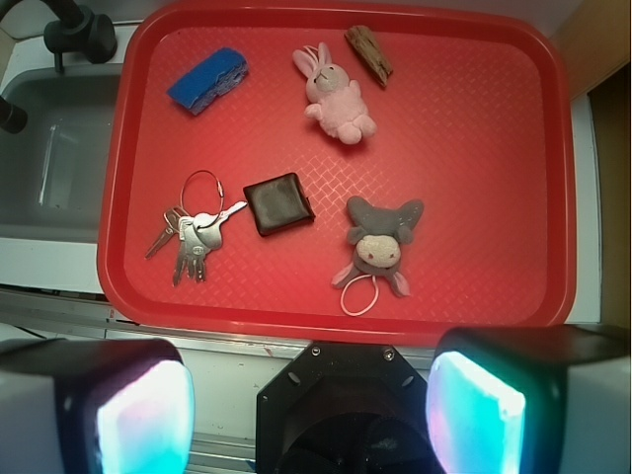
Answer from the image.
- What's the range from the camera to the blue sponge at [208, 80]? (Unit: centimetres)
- 29.4 centimetres
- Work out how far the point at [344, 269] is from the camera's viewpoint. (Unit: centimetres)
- 28.8 centimetres
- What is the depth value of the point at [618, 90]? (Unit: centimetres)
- 26.2 centimetres
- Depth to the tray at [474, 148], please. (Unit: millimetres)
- 296 millimetres
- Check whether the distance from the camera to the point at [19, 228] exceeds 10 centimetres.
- yes
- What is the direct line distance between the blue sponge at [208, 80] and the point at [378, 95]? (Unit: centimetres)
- 15.9 centimetres
